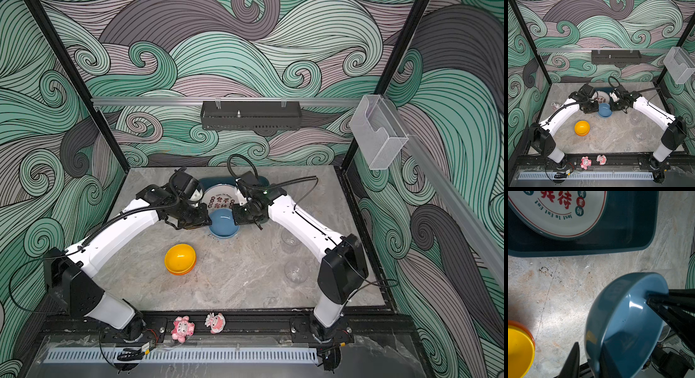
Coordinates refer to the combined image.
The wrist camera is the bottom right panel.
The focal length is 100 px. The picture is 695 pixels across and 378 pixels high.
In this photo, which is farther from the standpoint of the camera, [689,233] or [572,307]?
[689,233]

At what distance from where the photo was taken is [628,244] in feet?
1.06

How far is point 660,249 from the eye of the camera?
43.4cm

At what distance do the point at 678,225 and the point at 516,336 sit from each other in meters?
0.62

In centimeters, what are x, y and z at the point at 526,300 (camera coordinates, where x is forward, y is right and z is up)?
(21.3, -16.9, -3.4)

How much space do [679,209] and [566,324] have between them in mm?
562

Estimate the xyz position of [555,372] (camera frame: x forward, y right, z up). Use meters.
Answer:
(0.278, -0.130, -0.233)

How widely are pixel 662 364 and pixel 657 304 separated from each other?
1.305 ft

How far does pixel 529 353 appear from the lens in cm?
17.8

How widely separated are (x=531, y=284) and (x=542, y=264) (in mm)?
46

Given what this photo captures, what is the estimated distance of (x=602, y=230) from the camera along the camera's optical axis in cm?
28.5

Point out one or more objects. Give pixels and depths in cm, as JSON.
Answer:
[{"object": "dark teal plastic bin", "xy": [585, 253], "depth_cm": 19.7}]

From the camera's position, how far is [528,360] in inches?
7.00

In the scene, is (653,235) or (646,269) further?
(646,269)

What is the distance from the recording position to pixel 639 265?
0.39m

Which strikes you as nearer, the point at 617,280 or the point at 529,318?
the point at 617,280

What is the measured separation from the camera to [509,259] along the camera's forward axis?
7.37 inches

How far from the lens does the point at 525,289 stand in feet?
0.69
